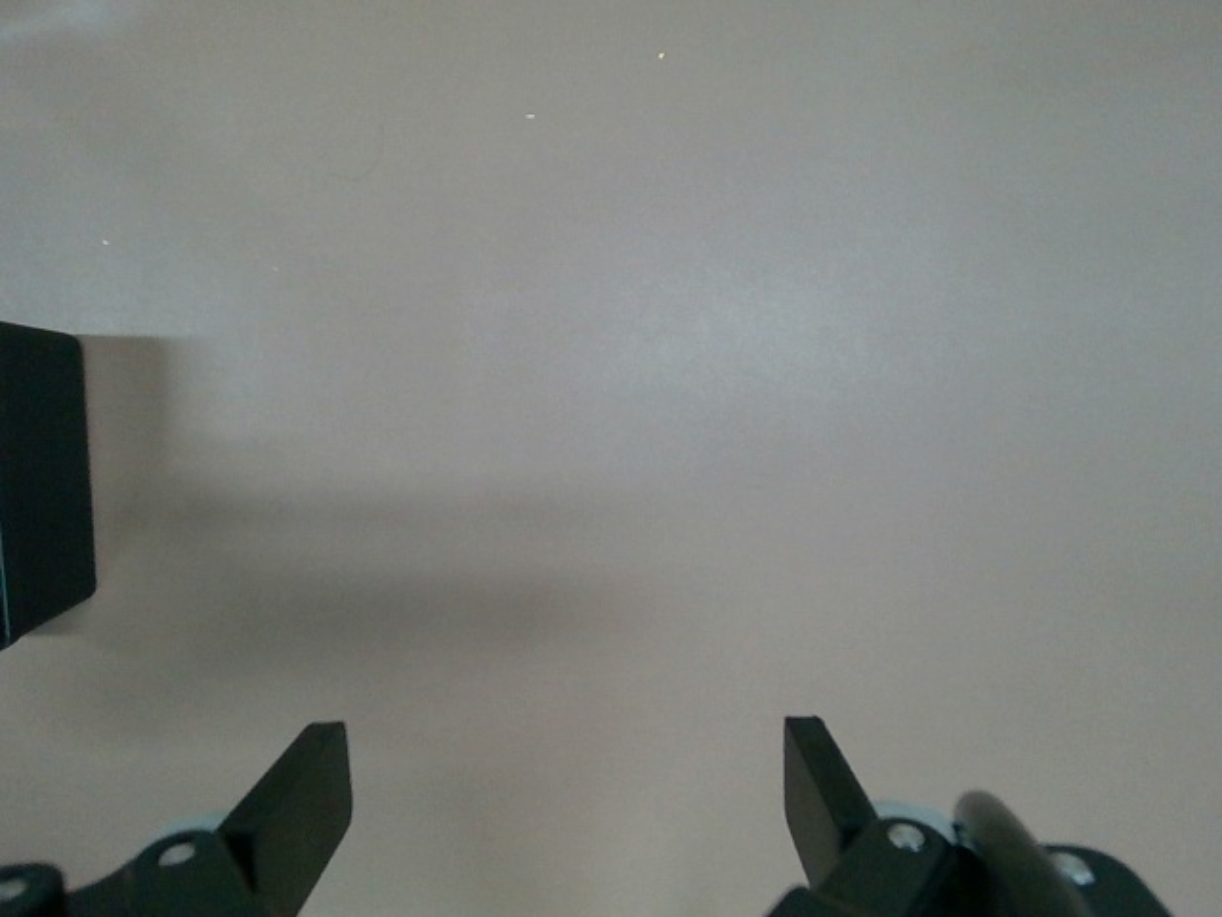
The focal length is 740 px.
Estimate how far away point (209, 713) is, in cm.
63.3
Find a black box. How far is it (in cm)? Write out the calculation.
Pixel: (48, 574)
Endpoints: (47, 331), (47, 619)
Span in pixels = 619 - 331 = 288 px
Real span: about 22.0 cm
Depth = focal length * real span / span in pixels = 740 * 22.0 / 288 = 56.5 cm
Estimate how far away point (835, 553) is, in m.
0.612
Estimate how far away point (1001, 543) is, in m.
0.609
